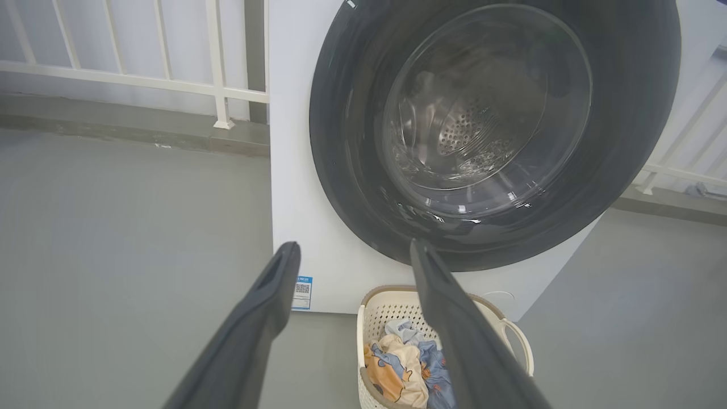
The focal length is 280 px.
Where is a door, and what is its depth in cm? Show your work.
Pixel: (341, 170)
Edge pixels: (309, 136), (659, 136)
Size in the image = 659 - 309 = 350 px
Actual size ≈ 46.4 cm
Distance = focal length × actual size / size in the image = 280 × 46.4 / 350 = 37.1 cm
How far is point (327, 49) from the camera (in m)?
0.306
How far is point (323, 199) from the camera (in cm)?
43.2
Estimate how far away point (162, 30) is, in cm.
86.7
